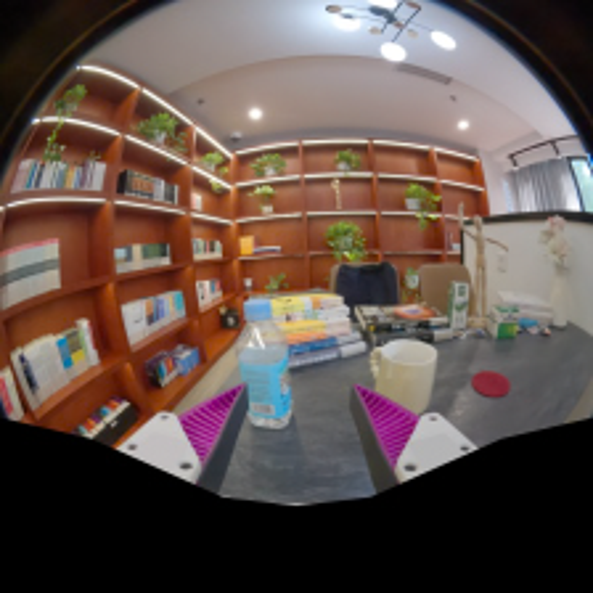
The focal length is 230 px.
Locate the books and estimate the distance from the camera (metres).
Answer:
(313, 329), 0.471 metres

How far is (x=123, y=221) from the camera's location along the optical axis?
1218 mm

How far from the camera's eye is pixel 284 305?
513 millimetres

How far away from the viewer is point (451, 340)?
478 mm

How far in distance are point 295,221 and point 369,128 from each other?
146.0 cm

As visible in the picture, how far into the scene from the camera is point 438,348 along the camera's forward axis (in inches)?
17.62

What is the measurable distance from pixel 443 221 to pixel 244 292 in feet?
8.35

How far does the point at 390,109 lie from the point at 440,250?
1675 millimetres

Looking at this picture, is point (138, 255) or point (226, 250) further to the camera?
point (226, 250)

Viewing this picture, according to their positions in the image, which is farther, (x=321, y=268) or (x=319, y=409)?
(x=321, y=268)

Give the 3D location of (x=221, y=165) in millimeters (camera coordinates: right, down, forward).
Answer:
(-951, -1603, 2420)

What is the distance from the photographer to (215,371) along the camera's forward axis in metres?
1.95

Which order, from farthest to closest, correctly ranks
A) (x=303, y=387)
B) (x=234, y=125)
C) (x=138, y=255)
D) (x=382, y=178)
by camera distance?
(x=382, y=178) → (x=234, y=125) → (x=138, y=255) → (x=303, y=387)

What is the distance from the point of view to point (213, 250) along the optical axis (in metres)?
2.41

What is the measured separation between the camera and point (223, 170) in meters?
2.12

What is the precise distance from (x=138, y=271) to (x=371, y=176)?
2353 mm

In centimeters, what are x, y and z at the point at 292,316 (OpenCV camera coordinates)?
(-1.2, 4.5, 49.6)

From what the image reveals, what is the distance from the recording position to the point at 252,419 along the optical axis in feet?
0.86
